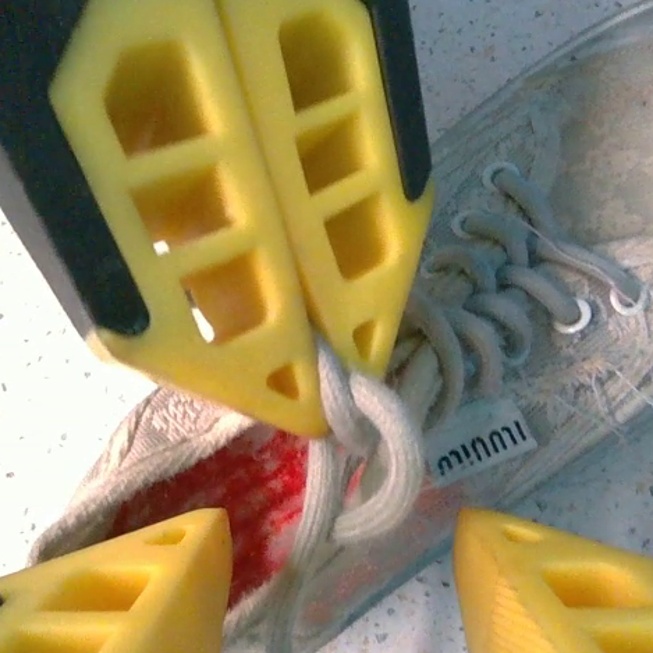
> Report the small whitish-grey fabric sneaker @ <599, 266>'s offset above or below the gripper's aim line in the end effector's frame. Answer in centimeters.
3.1 centimeters up
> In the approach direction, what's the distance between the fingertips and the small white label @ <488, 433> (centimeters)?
3.3 centimeters
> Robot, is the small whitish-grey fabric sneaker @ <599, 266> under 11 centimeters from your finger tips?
yes
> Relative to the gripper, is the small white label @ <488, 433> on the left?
no
